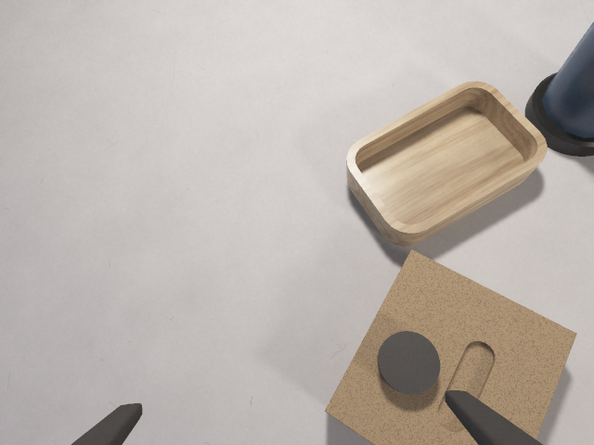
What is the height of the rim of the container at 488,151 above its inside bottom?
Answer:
Approx. 1 inch
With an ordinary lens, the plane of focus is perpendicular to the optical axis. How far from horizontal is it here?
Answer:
Approx. 22 deg
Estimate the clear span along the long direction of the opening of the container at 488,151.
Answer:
Approx. 6 inches
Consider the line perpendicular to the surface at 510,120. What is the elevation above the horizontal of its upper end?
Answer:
Approx. 1 deg
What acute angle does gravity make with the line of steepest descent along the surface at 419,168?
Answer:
Approx. 90 deg
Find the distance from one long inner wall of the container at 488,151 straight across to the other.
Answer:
Approx. 4 inches
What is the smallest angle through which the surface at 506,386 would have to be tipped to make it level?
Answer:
Approx. 0 deg
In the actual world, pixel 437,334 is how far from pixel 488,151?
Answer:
Approx. 8 inches
